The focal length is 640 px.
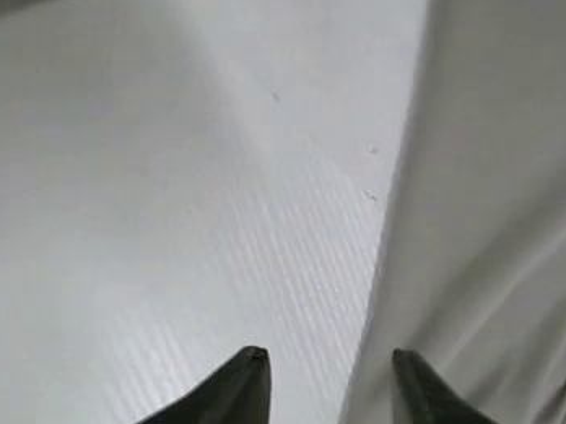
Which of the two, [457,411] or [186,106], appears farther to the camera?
[186,106]

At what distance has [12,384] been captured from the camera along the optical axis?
25.2cm

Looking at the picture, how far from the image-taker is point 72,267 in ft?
0.776

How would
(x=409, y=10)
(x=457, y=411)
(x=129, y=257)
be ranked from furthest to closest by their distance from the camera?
(x=129, y=257)
(x=409, y=10)
(x=457, y=411)

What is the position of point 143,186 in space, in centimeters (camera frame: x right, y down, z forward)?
(-4.7, -0.8, 22.7)

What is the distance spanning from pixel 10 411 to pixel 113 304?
6.5cm

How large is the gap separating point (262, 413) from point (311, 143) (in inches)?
4.25

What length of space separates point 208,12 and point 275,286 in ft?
0.316

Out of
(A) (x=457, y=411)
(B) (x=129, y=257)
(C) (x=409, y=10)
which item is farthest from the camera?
(B) (x=129, y=257)

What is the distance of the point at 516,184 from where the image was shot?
22.5cm

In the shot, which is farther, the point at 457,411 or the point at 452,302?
the point at 452,302

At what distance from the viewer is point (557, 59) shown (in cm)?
21.1

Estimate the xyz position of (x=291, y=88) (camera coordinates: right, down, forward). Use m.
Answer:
(0.003, -0.040, 0.216)

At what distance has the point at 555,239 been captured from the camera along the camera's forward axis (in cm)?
23.2

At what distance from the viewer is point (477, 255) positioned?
0.234m

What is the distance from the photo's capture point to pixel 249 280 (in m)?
0.238

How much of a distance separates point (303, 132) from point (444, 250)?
0.225ft

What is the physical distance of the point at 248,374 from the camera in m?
0.121

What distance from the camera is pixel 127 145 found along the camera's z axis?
22.3 centimetres

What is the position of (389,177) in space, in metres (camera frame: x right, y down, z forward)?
(0.038, -0.012, 0.225)

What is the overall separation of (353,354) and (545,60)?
0.129 meters

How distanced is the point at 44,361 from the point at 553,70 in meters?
0.214

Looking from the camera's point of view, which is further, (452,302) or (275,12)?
(452,302)
